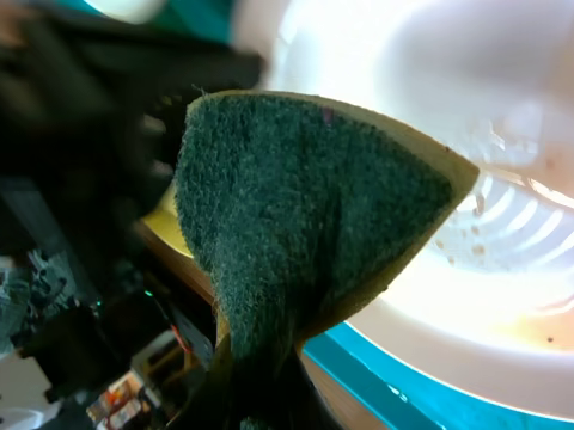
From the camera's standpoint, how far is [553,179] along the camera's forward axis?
123 mm

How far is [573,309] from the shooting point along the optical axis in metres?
0.139

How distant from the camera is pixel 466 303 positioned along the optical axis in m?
0.169

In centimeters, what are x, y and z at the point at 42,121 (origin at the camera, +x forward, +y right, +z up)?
(8.3, -5.6, 2.1)

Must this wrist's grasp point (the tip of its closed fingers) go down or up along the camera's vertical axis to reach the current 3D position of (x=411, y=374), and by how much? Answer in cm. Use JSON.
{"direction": "down", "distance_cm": 5.4}

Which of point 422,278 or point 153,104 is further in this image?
point 422,278

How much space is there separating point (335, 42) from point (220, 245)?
0.102 metres

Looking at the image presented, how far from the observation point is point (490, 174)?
13.5 centimetres

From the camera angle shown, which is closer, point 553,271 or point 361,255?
point 361,255

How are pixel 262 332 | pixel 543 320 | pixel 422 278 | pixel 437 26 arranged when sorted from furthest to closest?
pixel 422 278 → pixel 543 320 → pixel 437 26 → pixel 262 332

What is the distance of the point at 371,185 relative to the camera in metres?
0.077

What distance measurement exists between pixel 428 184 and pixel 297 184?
0.025m

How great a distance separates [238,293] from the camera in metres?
0.079

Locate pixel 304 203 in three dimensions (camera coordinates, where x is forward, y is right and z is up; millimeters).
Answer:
(78, 3, 2)

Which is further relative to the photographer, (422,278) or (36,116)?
(422,278)

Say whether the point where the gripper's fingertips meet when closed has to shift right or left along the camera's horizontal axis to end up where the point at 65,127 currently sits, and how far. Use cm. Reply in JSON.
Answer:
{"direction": "left", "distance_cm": 4.3}

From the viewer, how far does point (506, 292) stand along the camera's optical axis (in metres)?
0.153

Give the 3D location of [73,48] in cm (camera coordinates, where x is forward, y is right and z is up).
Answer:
(9.8, -5.7, 4.5)

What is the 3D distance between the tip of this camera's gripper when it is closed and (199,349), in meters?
0.347

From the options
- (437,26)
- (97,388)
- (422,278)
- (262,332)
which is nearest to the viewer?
(262,332)

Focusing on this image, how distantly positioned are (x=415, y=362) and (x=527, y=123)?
0.123 meters

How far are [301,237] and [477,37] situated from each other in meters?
0.086

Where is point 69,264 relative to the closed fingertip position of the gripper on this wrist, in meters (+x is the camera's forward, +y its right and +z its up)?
(0.015, -0.056, 0.020)

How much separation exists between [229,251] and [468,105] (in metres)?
0.095

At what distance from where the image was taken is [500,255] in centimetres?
14.7

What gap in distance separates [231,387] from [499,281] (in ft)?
0.406

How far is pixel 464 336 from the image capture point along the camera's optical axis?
177 millimetres
